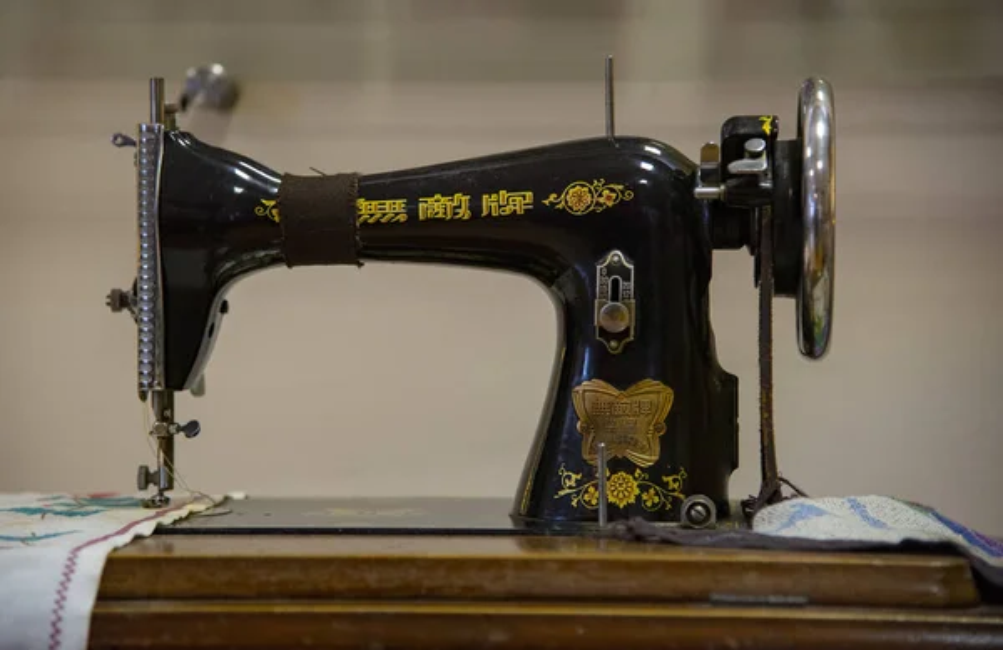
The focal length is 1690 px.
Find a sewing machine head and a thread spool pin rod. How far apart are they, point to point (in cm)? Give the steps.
Sewing machine head: pixel (540, 233), depth ≈ 83.6 cm
Thread spool pin rod: pixel (610, 97), depth ≈ 87.6 cm
Offset across the image ≈ 8.1 cm
Depth offset = 87.6 − 83.6 = 4.0 cm
Distance = √(offset across the image² + depth offset²) = √(8.1² + 4.0²) = 9.0 cm
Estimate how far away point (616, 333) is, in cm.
82.1
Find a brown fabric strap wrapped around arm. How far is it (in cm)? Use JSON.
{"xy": [320, 219], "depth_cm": 84.5}
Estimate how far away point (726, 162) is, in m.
0.804
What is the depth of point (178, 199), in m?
0.848
